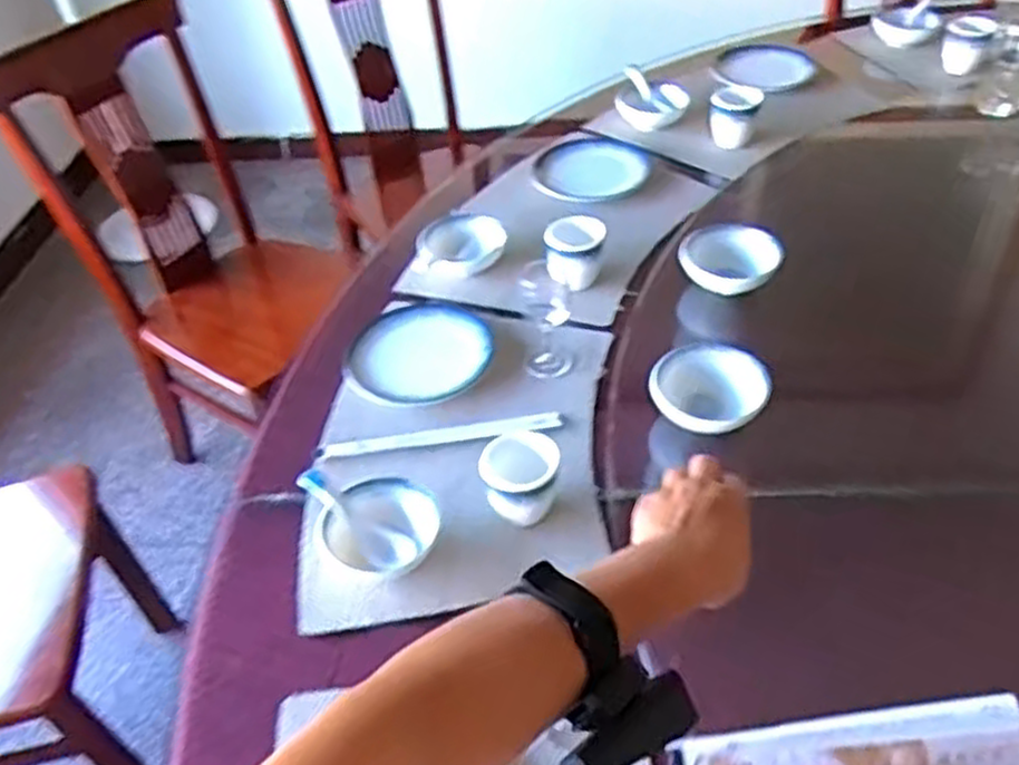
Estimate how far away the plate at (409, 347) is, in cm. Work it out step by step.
Endpoints: (348, 354), (492, 354)
Actual size: about 17.7 cm
Size in the image = 492 - 348 = 144 px
Focal length: about 860 px
Depth = focal length * actual size / size in the image = 860 * 17.7 / 144 = 105.7 cm
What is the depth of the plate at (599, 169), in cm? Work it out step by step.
Endpoints: (533, 169), (651, 169)
Actual size: about 18.4 cm
Size in the image = 651 - 533 = 118 px
Depth = focal length * actual size / size in the image = 860 * 18.4 / 118 = 134.1 cm
